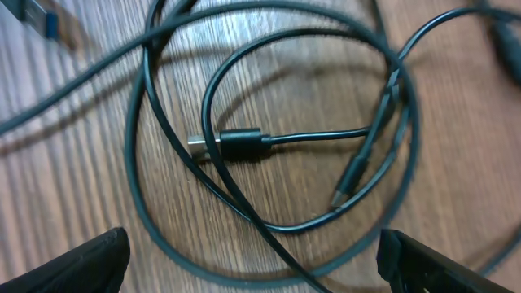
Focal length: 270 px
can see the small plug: Yep.
